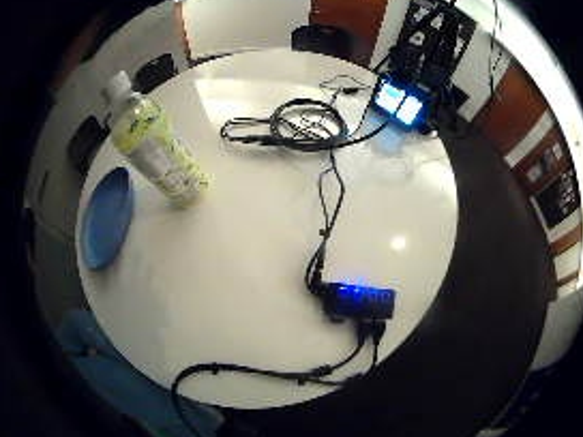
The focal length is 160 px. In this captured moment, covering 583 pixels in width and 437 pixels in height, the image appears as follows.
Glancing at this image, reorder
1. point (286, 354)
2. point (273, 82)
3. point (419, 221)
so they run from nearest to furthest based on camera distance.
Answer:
1. point (286, 354)
2. point (419, 221)
3. point (273, 82)

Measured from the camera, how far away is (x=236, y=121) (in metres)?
0.313

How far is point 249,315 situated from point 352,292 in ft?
0.406

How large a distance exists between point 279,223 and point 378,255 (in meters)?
0.142

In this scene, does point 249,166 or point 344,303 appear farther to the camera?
point 249,166

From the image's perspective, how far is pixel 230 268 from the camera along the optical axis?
0.198m

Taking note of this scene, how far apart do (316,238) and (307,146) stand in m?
0.145

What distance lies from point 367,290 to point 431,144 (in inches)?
15.53

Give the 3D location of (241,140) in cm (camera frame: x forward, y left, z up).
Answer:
(26.2, 9.0, 13.6)

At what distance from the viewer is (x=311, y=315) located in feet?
0.571

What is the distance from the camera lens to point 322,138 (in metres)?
0.272

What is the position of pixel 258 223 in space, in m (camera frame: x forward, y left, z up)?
(0.222, 0.046, -0.007)

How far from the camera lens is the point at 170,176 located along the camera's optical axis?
0.543 ft

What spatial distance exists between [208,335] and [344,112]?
0.484 m

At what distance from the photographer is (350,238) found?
20.9cm

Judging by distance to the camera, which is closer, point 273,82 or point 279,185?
point 279,185

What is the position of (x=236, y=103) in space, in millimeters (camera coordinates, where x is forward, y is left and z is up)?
(342, 143, 286)

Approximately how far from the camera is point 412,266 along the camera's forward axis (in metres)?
0.188

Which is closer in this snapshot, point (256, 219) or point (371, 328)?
point (371, 328)

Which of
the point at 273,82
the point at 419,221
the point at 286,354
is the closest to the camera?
the point at 286,354

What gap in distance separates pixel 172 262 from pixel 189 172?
129mm

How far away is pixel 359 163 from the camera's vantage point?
0.259m

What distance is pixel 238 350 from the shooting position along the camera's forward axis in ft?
0.513
